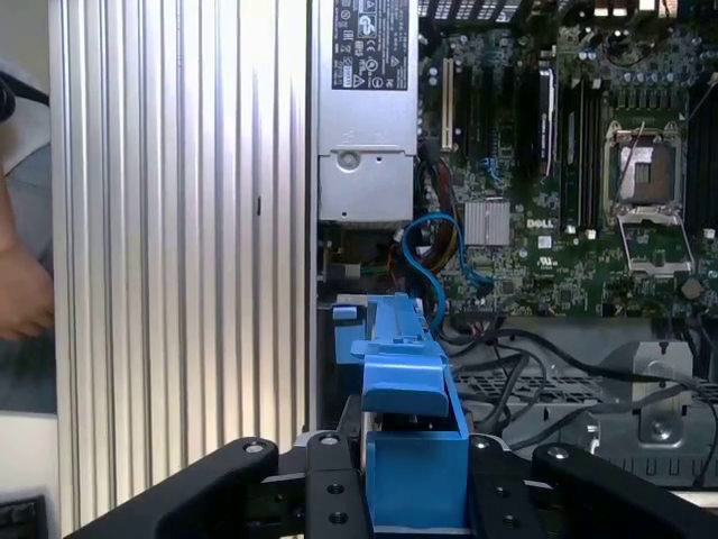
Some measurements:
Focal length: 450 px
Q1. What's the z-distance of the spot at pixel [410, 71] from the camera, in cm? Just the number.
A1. 28.9

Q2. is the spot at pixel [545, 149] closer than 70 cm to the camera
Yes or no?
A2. Yes.

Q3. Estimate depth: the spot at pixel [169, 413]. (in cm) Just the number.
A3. 47.4

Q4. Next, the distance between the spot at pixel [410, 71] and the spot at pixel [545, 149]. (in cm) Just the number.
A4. 14.3

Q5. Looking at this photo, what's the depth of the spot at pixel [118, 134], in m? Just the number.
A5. 0.457

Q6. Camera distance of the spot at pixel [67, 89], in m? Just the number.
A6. 0.462

